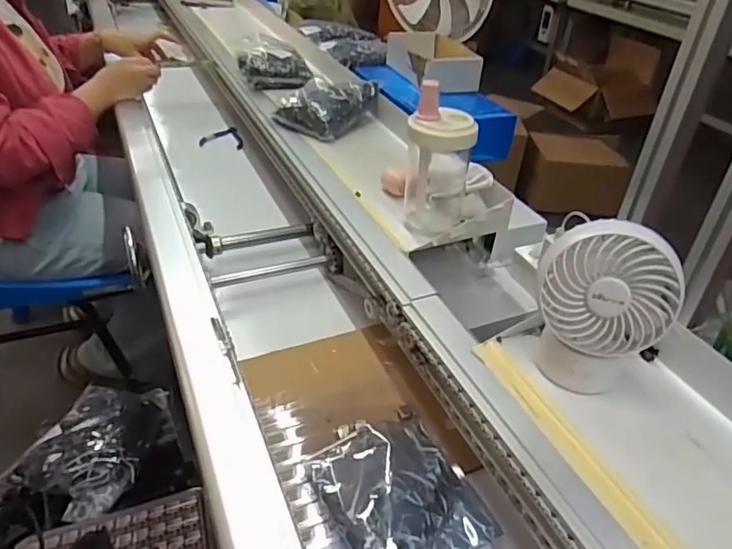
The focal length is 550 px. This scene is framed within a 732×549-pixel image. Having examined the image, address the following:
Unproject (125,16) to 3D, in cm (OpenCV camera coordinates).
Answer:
(-84.5, -90.7, 197.3)

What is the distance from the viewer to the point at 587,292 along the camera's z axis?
43.9 centimetres

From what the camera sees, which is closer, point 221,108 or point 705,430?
point 705,430

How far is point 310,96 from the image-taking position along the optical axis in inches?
36.90

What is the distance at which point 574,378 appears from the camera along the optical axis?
47.6 cm

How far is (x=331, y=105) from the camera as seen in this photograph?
3.011ft

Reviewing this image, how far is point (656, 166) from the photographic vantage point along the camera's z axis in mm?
705

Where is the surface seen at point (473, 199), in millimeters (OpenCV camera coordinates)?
(143, -100, 720)

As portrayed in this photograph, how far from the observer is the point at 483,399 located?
0.482 meters

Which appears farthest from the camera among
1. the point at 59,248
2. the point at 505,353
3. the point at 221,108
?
the point at 221,108

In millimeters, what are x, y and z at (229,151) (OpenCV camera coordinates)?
(-272, -247, 1113)

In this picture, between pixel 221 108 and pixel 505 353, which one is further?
pixel 221 108

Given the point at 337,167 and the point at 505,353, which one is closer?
the point at 505,353

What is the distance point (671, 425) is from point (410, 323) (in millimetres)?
256

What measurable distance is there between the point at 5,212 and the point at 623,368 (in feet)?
3.110

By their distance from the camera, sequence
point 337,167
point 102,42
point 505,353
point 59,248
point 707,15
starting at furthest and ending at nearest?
1. point 102,42
2. point 59,248
3. point 337,167
4. point 707,15
5. point 505,353

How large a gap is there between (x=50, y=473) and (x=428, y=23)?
1.424m

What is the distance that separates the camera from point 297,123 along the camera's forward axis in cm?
91.6

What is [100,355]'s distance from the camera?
120.4 centimetres

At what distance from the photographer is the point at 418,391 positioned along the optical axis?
24.54 inches

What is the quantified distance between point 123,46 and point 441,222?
2.692 ft

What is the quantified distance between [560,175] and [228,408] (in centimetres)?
172.2

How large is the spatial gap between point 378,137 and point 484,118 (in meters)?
0.180
